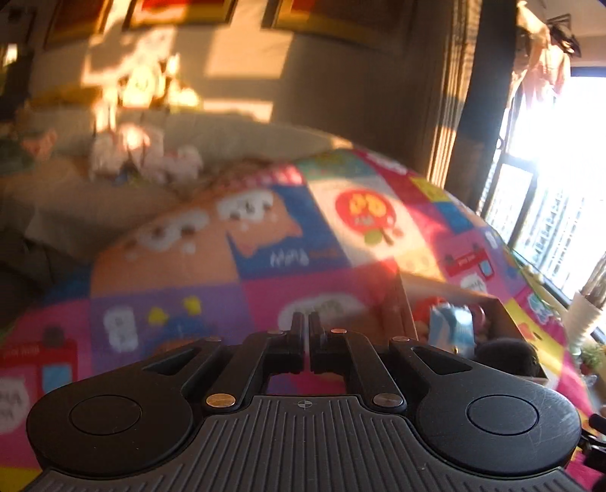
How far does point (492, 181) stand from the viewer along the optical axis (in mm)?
2814

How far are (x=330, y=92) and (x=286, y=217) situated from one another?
3.514ft

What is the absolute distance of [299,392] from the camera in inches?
9.89

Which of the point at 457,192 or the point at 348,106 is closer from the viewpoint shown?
the point at 457,192

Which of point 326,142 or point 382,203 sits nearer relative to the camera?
point 382,203

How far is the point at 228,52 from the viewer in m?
1.156

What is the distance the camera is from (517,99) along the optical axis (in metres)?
2.014

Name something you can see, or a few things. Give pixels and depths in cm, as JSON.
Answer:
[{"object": "soft toys", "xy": [143, 155], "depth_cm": 88.6}, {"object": "play mat", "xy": [189, 273], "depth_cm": 33.1}, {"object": "cardboard box", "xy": [504, 314], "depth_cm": 35.1}]

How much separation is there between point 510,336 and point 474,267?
256 mm

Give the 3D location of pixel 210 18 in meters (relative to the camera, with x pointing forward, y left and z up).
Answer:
(1.050, 0.487, 1.215)

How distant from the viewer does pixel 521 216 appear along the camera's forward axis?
2.266m

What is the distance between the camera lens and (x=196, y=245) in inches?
14.29

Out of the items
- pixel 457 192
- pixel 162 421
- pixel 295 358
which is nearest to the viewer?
pixel 162 421

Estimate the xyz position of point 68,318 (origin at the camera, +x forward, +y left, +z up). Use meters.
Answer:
(0.227, 0.261, -0.075)

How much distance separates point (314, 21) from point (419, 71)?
576 millimetres

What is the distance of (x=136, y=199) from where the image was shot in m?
0.773

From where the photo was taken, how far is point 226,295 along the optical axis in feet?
1.097

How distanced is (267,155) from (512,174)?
9.517ft
